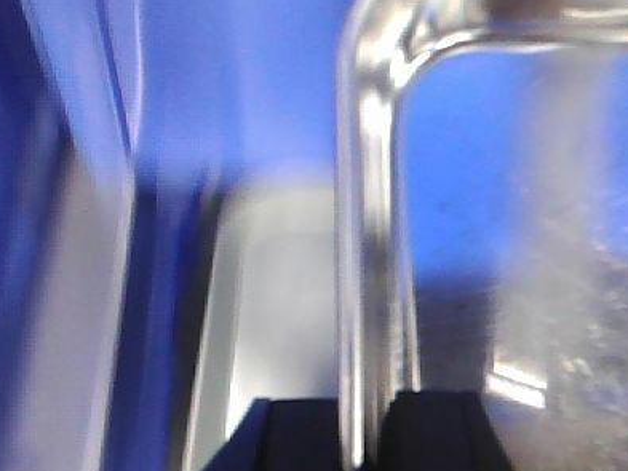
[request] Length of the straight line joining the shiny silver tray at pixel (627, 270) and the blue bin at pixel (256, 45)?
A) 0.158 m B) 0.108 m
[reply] A
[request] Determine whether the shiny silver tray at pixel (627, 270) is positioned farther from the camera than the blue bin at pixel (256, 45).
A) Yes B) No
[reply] B
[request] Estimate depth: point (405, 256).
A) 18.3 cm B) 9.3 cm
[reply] A
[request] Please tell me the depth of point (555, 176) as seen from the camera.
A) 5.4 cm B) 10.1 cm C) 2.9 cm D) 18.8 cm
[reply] D
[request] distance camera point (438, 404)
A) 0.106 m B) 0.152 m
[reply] A
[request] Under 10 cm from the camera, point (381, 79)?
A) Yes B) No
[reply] B
